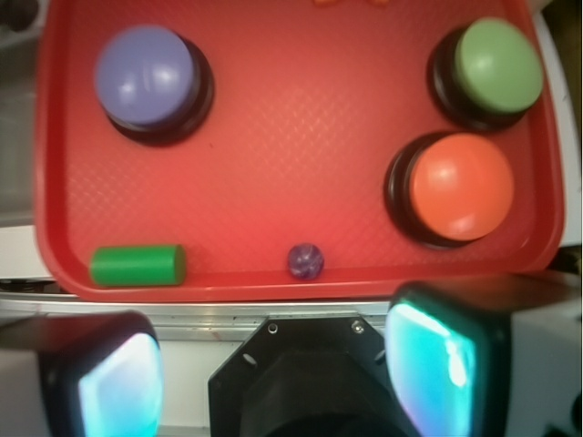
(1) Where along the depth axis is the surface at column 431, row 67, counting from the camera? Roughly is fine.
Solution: 0.22 meters from the camera.
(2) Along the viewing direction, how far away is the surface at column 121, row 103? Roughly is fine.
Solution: It's 0.19 meters away.
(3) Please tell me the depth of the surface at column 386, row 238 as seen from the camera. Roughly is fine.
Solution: Its depth is about 0.23 meters.
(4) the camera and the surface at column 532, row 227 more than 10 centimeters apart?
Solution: yes
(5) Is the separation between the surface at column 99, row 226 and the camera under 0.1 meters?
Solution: no
